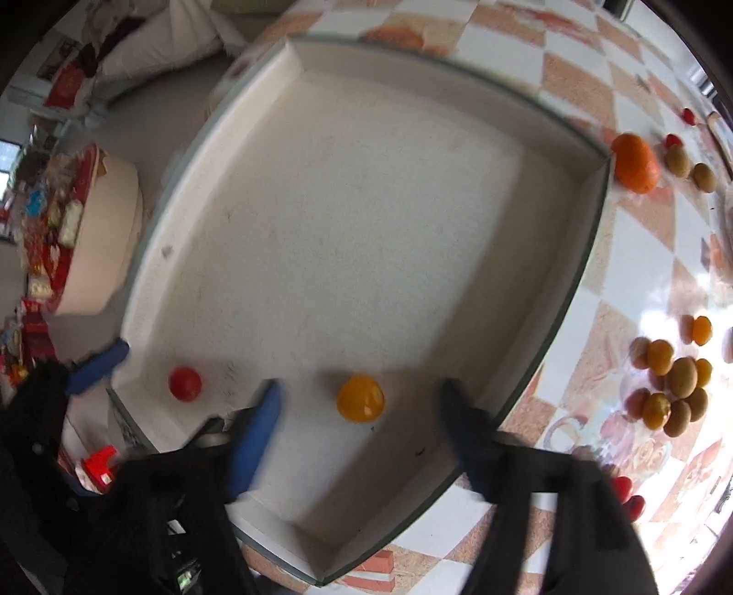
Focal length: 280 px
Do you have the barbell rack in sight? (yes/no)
No
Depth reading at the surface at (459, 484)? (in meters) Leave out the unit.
0.128
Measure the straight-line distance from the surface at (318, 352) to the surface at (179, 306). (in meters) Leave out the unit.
0.106
